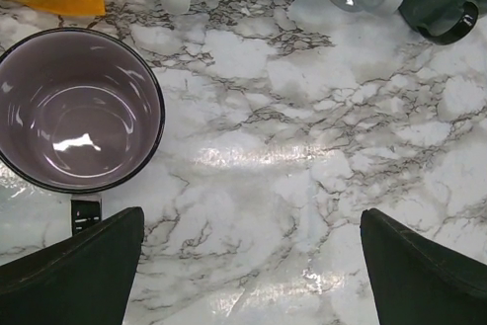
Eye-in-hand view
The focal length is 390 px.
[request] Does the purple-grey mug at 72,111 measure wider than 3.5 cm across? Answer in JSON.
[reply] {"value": true}
